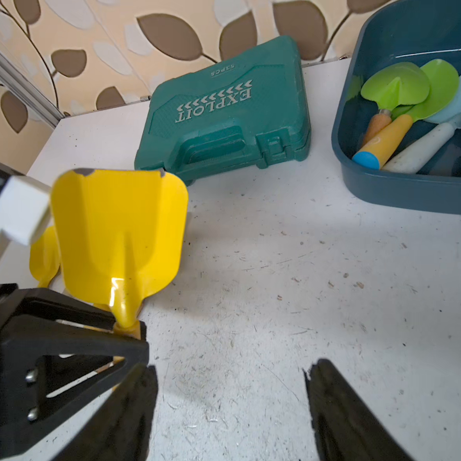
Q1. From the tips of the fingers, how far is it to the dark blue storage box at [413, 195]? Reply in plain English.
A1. Close to 22.8 centimeters.

